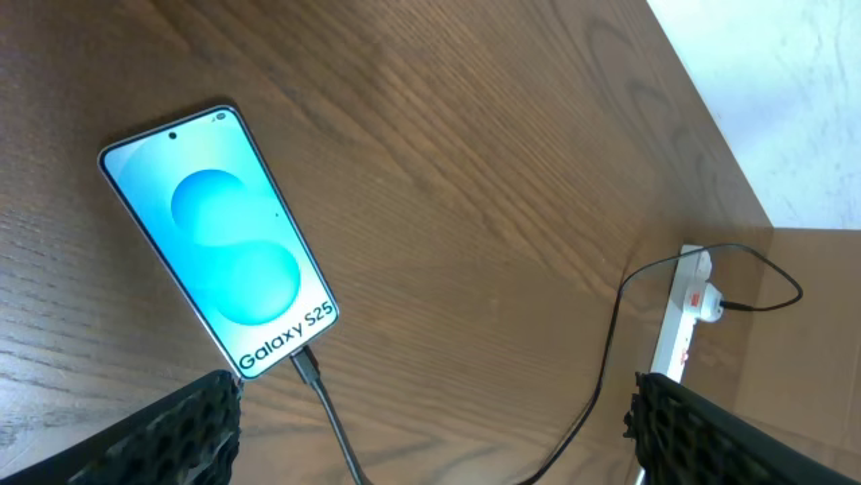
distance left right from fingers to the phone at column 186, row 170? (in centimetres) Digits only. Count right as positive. -12.7
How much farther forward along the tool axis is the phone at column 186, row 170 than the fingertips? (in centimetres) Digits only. 14.6
